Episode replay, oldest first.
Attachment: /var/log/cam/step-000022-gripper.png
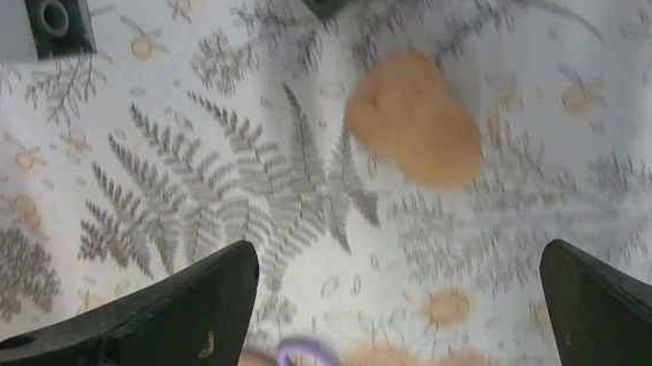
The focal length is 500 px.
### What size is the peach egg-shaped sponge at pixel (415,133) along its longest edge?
About 0.051 m.

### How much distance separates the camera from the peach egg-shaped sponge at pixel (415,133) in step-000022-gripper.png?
About 0.170 m.

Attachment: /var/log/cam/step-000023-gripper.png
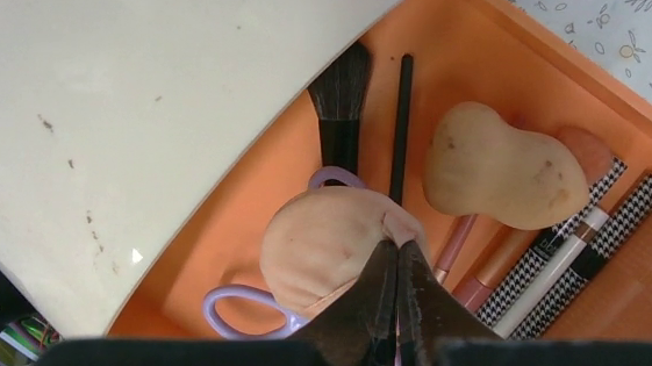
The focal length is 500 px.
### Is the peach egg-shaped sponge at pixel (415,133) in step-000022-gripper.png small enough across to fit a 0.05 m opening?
Yes.

